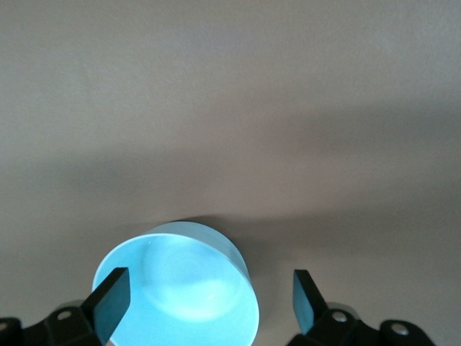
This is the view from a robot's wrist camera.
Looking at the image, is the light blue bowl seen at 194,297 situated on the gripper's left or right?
Left.
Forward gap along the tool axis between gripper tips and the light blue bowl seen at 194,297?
73 millimetres.
